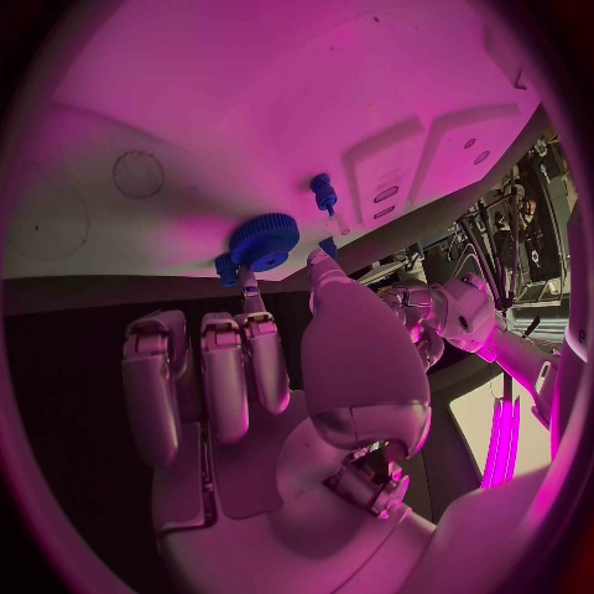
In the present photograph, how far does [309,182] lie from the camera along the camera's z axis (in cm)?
9.7

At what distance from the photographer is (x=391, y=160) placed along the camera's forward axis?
82 millimetres

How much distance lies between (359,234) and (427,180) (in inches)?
4.58

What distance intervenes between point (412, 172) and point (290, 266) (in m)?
0.19

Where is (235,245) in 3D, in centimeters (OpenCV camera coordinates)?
(-4.2, -3.0, 11.7)

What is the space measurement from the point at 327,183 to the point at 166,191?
0.298 ft

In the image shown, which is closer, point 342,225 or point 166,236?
point 166,236

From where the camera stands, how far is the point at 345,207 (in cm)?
14.0

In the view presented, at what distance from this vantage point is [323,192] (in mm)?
94

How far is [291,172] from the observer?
3.34 inches

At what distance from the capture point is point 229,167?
0.07 meters

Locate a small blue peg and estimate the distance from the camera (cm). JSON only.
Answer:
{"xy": [324, 188], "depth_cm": 9.4}

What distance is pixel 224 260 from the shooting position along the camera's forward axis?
140 millimetres

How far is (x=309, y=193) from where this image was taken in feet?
0.35

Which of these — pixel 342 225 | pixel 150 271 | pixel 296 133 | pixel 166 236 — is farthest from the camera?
pixel 342 225

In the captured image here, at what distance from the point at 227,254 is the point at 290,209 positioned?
65 mm

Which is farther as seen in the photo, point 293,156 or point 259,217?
point 259,217

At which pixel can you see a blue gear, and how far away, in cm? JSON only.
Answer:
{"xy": [261, 239], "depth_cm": 11.9}

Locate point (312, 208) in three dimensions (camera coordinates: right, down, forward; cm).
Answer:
(1.6, -5.7, 12.7)
